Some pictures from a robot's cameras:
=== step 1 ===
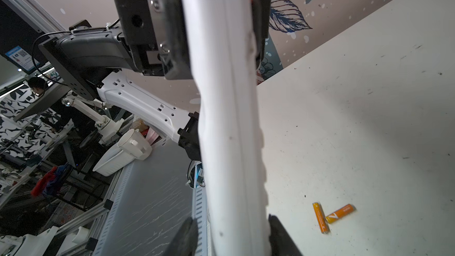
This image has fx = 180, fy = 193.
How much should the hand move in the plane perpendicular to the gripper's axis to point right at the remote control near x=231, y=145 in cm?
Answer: 0.1 to the right, then 5.9 up
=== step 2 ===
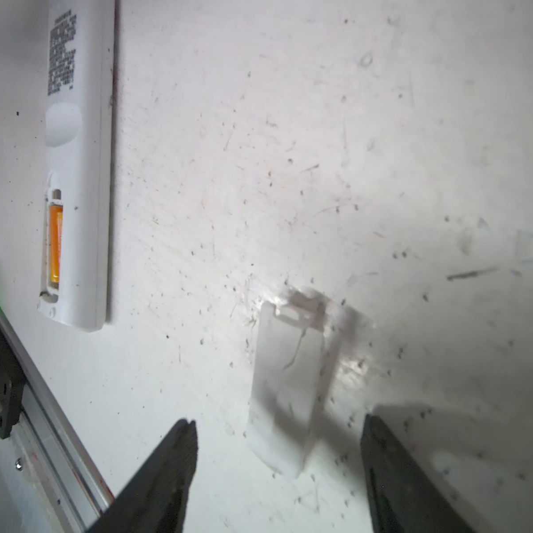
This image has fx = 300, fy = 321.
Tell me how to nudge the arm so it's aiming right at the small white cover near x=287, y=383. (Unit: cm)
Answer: 0.4 to the right, then 0.1 up
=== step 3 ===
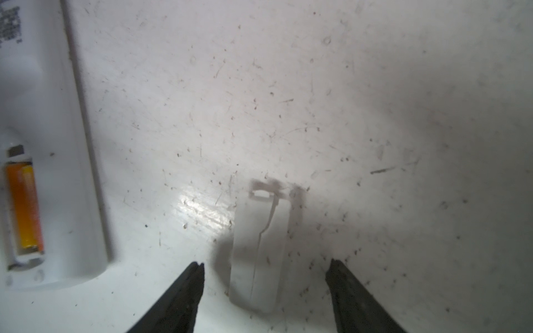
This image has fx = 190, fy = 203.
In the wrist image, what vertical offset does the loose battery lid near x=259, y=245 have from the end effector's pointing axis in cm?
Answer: 0.4 up
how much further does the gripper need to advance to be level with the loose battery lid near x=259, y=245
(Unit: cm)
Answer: 1.1
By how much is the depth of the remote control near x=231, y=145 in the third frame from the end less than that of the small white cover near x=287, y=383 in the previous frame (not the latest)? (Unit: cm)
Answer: 5.8
